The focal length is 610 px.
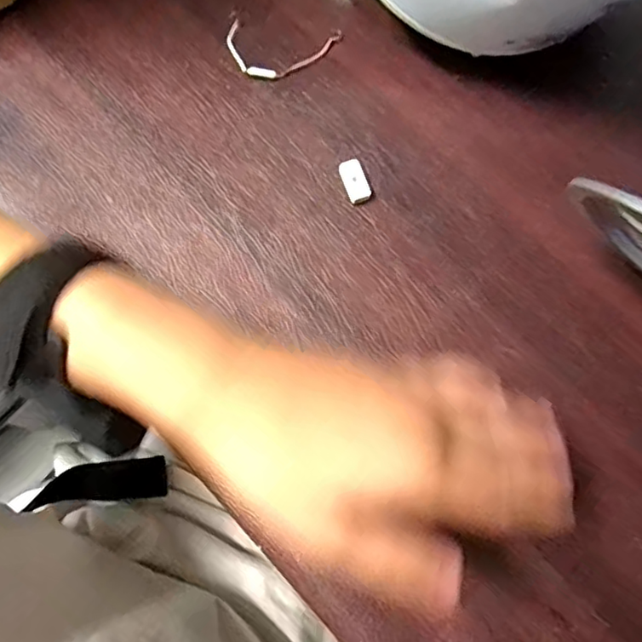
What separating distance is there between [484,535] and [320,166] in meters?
0.24

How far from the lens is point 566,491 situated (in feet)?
0.85

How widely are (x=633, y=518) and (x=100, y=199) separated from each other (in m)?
0.35

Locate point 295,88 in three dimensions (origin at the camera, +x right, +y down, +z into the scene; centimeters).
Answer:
(-1.6, -14.9, 39.6)

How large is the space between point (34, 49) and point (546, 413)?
1.262 feet

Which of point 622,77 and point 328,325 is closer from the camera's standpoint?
point 328,325

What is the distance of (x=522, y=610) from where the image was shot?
0.31 m

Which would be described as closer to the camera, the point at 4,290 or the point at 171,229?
the point at 4,290

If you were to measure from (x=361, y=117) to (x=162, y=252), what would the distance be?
0.15 m

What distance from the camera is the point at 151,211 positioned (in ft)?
1.21

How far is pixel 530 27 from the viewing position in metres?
0.33

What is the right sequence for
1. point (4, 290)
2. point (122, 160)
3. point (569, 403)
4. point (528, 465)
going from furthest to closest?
point (122, 160) > point (569, 403) > point (528, 465) > point (4, 290)

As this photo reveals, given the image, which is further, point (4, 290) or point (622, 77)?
point (622, 77)

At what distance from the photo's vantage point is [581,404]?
342mm

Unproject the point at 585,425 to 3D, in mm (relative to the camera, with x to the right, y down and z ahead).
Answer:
(147, 58, 339)

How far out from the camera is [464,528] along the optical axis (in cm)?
22.4

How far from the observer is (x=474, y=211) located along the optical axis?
36.9 centimetres

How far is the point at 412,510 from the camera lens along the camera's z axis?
21.8cm

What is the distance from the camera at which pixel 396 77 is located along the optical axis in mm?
400

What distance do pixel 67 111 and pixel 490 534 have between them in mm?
347

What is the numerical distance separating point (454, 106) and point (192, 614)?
1.157ft

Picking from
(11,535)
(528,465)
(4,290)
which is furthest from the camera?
(11,535)

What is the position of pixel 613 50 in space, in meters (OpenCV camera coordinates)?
(0.185, -0.171, 0.398)
